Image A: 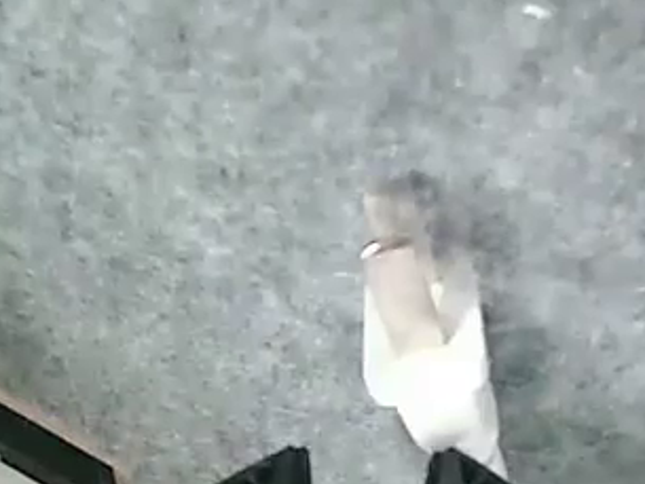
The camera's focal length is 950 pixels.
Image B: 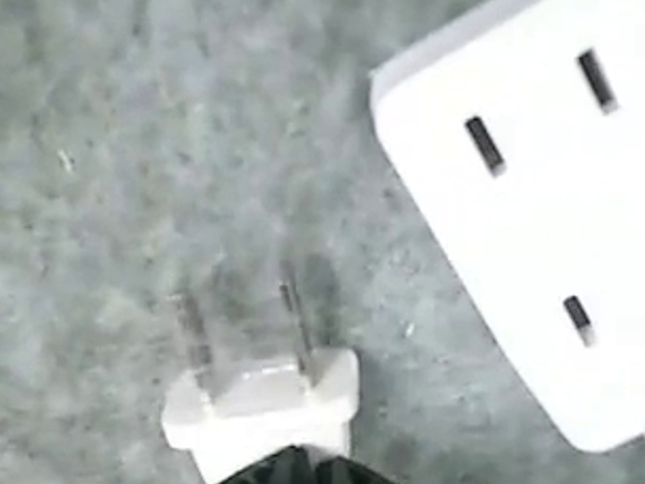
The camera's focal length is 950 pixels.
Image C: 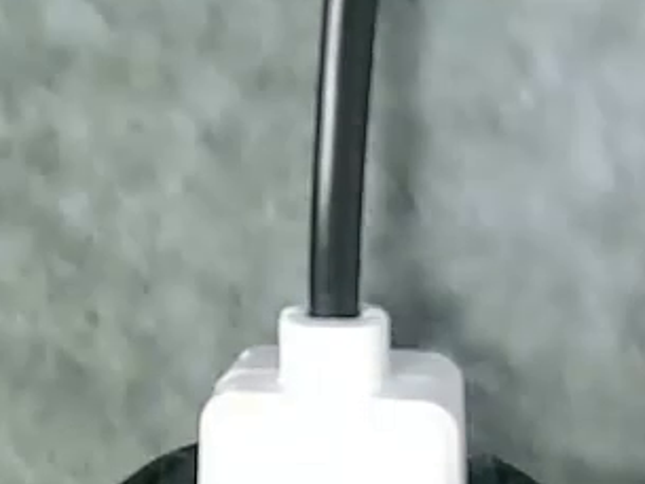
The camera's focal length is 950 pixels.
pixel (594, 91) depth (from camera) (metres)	0.105
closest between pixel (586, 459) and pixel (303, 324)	pixel (303, 324)
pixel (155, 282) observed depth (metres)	0.121
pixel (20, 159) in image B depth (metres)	0.117
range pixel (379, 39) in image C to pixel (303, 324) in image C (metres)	0.032
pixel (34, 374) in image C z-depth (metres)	0.128
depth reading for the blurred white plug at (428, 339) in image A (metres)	0.127
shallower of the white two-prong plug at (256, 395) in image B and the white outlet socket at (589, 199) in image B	white outlet socket
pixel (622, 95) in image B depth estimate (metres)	0.092
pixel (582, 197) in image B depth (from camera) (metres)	0.095
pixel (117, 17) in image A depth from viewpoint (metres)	0.120
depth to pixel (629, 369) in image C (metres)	0.116
